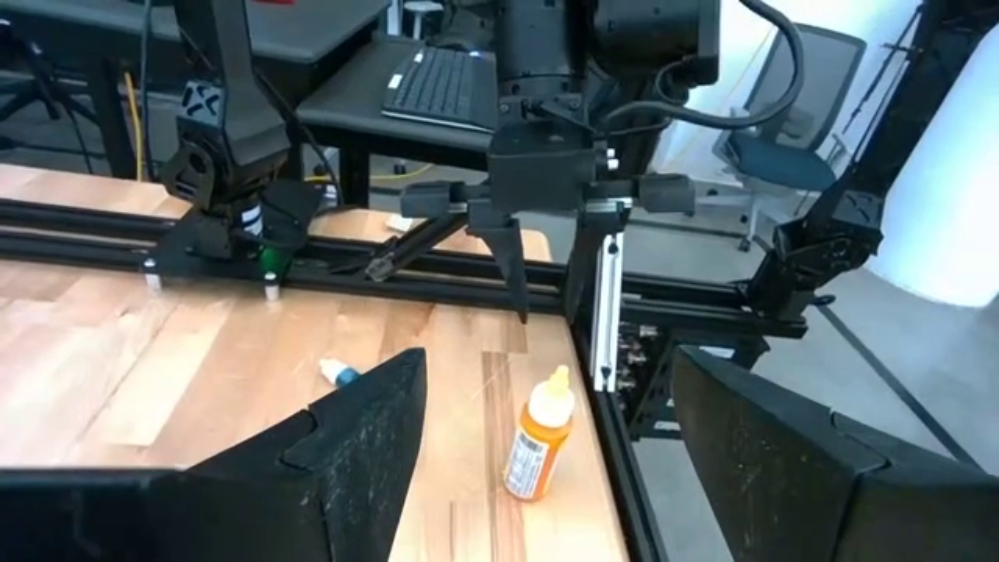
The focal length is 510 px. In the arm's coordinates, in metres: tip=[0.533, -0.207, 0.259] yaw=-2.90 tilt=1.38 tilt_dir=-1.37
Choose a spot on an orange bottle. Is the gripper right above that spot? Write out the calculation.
Orange bottle: pixel (539, 437)
Going straight down, the gripper lands: below the picture
Error right in the picture ≈ 0.050 m
Error up in the picture ≈ 0.147 m
Picture right, in the arm's axes = (cos(yaw), sin(yaw)) = (cos(-2.90), sin(-2.90)) = (-0.971, -0.239)
Picture up, in the arm's axes = (-sin(yaw), cos(yaw)) = (0.239, -0.971)
Move = error right * picture right + error up * picture up = 0.050 * (-0.971, -0.239) + 0.147 * (0.239, -0.971) = (-0.013, -0.155) m
Goal = tip + move = (0.533, -0.207) + (-0.013, -0.155) = (0.520, -0.362) m
Distance to move = sqrt((-0.013)^2 + (-0.155)^2) = 0.156 m
Lined up (within 0.02 m)? 0.156 >= 0.02, so no
